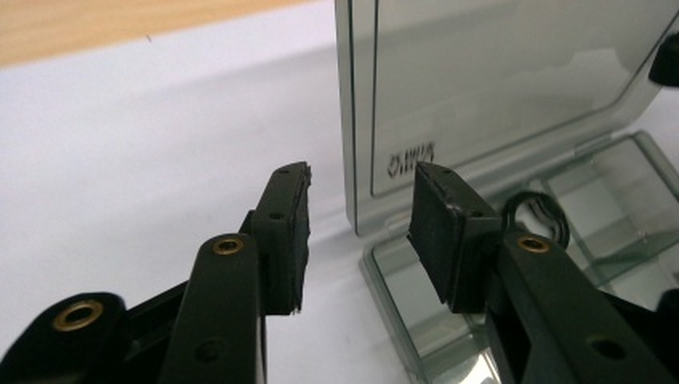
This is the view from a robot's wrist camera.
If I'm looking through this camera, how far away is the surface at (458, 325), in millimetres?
199 mm
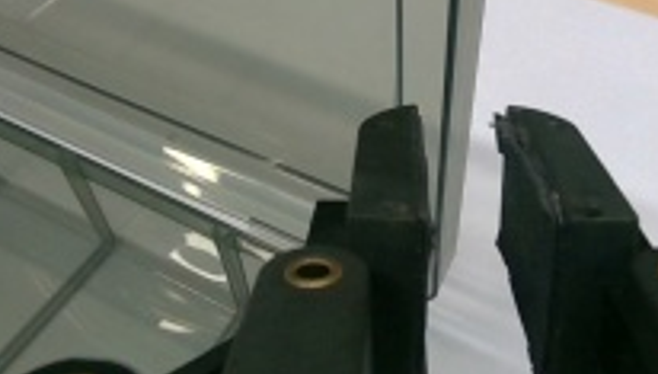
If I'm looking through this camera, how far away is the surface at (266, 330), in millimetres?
64 mm
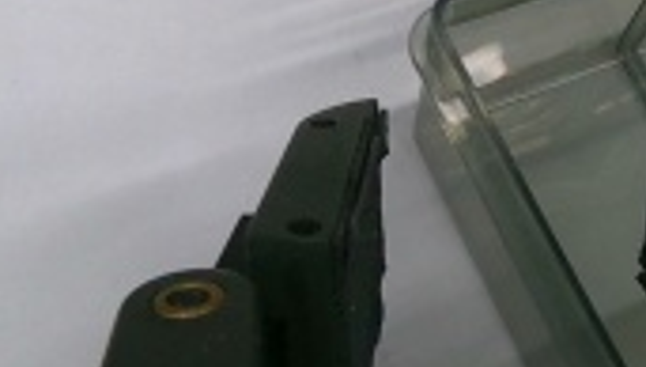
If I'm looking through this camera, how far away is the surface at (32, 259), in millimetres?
143 mm
